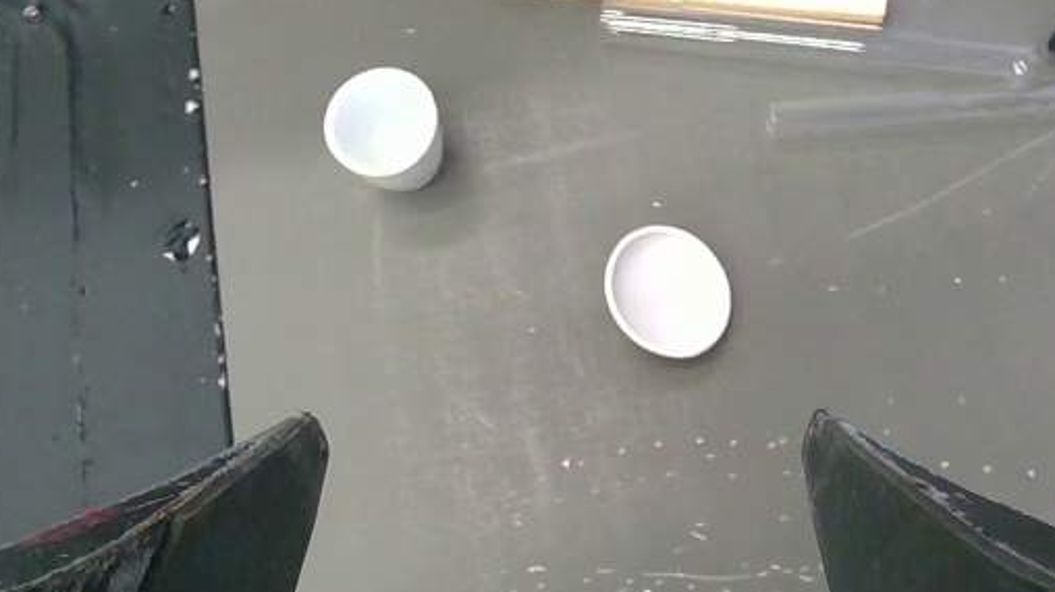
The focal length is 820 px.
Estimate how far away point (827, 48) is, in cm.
34.5
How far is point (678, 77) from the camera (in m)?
0.350
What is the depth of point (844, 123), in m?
0.336
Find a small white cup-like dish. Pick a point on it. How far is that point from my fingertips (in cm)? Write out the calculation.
Where the fingertips would meet: pixel (562, 441), depth ≈ 14.9 cm
Small white cup-like dish: pixel (383, 121), depth ≈ 32.8 cm
Forward = object depth − fingertip depth = 32.8 − 14.9 = 17.9 cm
Right of the fingertips ≈ -7.7 cm
Down from the fingertips ≈ -10.5 cm
Distance = √(forward² + right² + down²) = √(17.9² + (-7.7)² + (-10.5)²) = 22.1 cm
